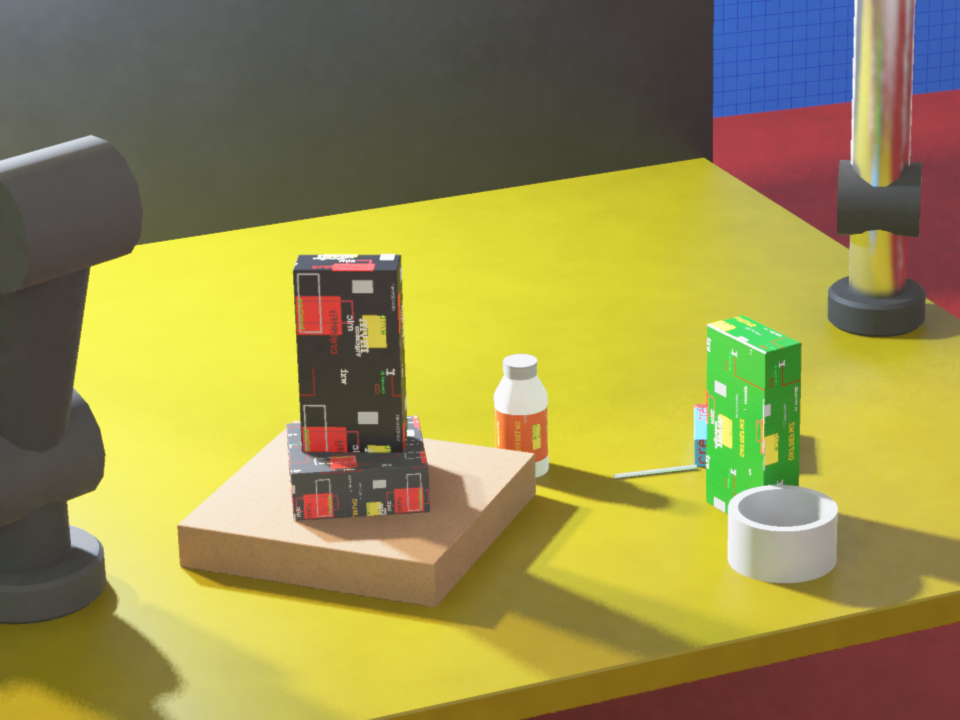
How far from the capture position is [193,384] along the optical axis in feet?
9.431

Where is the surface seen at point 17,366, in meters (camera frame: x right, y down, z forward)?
(-0.366, 0.005, 2.319)

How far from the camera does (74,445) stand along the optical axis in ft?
7.862

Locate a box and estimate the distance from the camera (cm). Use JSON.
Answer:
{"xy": [363, 545], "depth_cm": 243.7}

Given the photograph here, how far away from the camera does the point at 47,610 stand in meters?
2.403

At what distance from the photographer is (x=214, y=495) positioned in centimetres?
253.6

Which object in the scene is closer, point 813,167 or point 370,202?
point 370,202

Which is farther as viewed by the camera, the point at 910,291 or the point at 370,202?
the point at 370,202

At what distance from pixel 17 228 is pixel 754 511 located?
68.9 cm

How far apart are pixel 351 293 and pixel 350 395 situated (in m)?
0.093

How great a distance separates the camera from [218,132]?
324.3 centimetres

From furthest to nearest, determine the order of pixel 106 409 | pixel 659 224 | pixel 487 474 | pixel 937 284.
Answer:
pixel 937 284
pixel 659 224
pixel 106 409
pixel 487 474

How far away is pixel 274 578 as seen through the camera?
2466 mm

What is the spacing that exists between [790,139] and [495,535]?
120.81 inches

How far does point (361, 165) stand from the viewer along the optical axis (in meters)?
3.323

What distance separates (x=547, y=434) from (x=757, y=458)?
0.745ft

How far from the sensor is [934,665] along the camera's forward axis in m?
3.565

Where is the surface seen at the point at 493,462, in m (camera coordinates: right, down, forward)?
(0.012, 0.090, 2.587)
